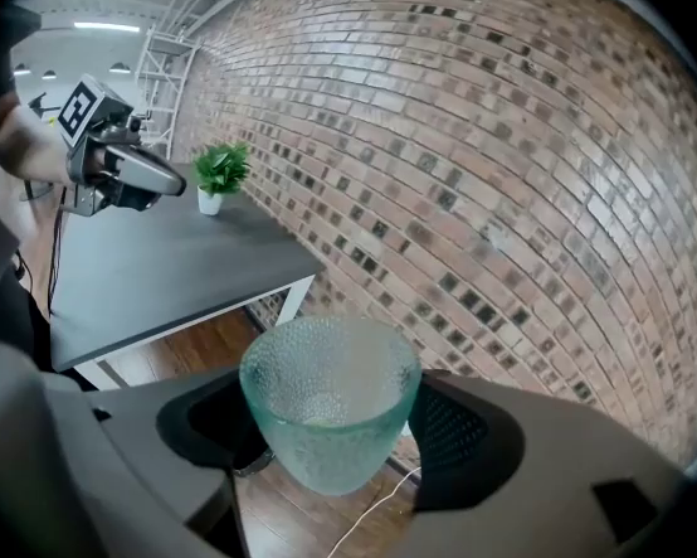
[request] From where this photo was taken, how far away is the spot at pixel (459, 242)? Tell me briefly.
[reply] About 0.477 metres from the camera.
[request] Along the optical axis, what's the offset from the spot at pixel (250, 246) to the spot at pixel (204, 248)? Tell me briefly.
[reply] Just about -0.119 metres.
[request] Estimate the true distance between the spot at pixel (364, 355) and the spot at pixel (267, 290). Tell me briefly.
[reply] Roughly 0.468 metres.
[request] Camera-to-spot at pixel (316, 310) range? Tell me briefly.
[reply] That's 0.822 metres.
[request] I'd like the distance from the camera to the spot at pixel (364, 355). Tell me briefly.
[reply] It's about 0.100 metres away.
